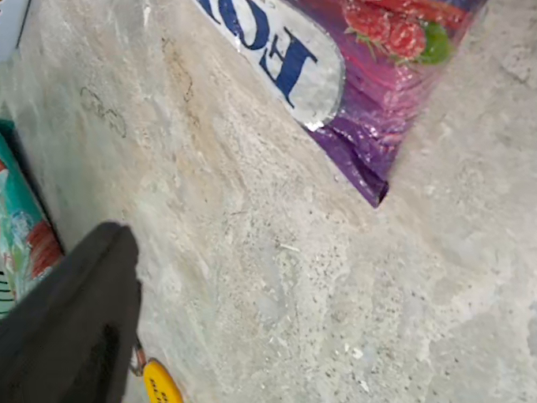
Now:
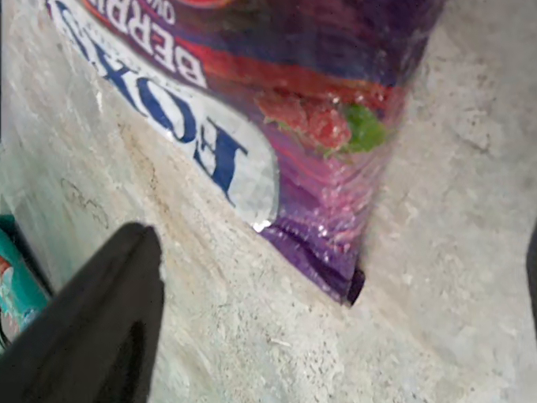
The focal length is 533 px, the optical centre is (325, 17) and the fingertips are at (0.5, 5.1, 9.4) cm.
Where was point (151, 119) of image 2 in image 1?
[222, 27]
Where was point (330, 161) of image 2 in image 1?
[399, 68]
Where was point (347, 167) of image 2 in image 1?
[413, 75]
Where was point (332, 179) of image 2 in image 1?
[397, 85]
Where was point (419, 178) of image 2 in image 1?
[459, 102]
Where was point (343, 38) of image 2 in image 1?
out of view
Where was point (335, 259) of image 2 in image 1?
[376, 159]
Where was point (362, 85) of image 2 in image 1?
[443, 7]
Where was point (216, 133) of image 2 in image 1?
[290, 41]
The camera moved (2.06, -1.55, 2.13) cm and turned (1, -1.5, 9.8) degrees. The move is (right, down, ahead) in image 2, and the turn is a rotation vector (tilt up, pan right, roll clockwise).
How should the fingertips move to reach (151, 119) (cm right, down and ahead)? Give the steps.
Same point in image 1: (222, 27)
Lens distortion: small
Corrected for the turn = (222, 27) rotated by (-1, 1.5, -9.8) degrees = (240, 52)
Disparity in x = 240 − 151 = 89 px
Pixels from centre = 240 − 325 = -85 px
Depth = (focal length × move right − pixels from centre × move ahead) / disparity = (533 × 2.06 − (-85) × 2.13) / 89 = (1097.98 − (-181.05)) / 89 = 1279.03 / 89 = 14.4 cm
Right of the camera ≈ -4.7 cm
Down from the camera ≈ 2.6 cm
From the fingertips = (right, down, depth) − fingertips = (-4.7, 2.6, 14.4) − (0.5, 5.1, 9.4) = (-5.2, -2.5, 5.0) cm
Between the fingers? no
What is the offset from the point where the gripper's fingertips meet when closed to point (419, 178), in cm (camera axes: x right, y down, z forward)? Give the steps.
Same point in image 1: (459, 102)
Lens distortion: small
Corrected for the turn = (459, 102) rotated by (-1, 1.5, -9.8) degrees = (488, 87)
Disparity in y = 87 − 178 = -91 px
Pixels from centre = 87 − 17 = 70 px
Depth = (focal length × move down − pixels from centre × move ahead) / disparity = (533 × (-1.55) − 70 × 2.13) / (-91) = (-826.15 − 149.1) / (-91) = -975.25 / (-91) = 10.7 cm
Right of the camera ≈ 1.9 cm
Down from the camera ≈ 3.0 cm
From the fingertips = (right, down, depth) − fingertips = (1.9, 3.0, 10.7) − (0.5, 5.1, 9.4) = (1.4, -2.1, 1.3) cm
Between the fingers? no
